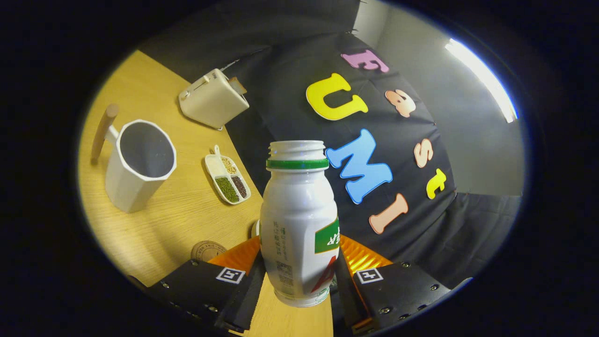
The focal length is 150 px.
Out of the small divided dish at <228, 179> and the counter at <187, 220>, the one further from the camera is the small divided dish.
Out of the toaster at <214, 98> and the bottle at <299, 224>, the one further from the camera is the toaster.
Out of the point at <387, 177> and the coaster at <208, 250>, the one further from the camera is the point at <387, 177>.
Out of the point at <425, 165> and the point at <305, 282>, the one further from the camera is the point at <425, 165>.
